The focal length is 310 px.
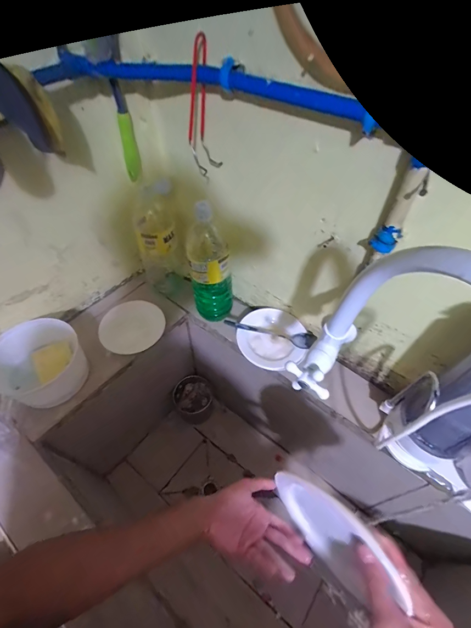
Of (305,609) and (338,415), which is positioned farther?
(305,609)

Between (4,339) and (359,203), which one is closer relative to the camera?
(359,203)

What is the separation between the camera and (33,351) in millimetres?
648

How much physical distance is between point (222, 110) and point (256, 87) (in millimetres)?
97

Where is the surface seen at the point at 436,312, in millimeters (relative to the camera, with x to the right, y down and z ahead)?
(303, -2, 465)

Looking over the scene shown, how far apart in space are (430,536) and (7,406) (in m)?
0.928

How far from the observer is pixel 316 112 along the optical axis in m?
0.384

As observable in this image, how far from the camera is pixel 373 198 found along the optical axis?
1.349 feet

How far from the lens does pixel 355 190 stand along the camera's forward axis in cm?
42.1

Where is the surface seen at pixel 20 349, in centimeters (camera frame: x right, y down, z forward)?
(-44.0, 7.2, 63.0)

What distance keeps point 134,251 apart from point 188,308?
20.7 cm

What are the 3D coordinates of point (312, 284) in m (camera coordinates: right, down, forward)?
(0.147, -0.056, 0.588)

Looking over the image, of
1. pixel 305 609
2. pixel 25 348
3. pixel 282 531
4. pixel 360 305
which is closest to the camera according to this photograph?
pixel 360 305

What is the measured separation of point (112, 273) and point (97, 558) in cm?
60.5

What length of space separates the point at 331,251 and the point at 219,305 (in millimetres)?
290

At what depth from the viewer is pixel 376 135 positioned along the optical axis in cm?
35.6

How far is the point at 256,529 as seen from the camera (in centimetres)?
46.7

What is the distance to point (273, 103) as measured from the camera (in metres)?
0.404

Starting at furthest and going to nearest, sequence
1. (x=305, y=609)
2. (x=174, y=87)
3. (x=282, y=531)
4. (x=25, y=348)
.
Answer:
(x=305, y=609), (x=25, y=348), (x=174, y=87), (x=282, y=531)

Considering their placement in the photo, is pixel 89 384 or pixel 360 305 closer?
pixel 360 305

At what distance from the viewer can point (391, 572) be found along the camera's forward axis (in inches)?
11.51

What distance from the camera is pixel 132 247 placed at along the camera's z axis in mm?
781

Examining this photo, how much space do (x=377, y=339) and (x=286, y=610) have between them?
66.0 centimetres
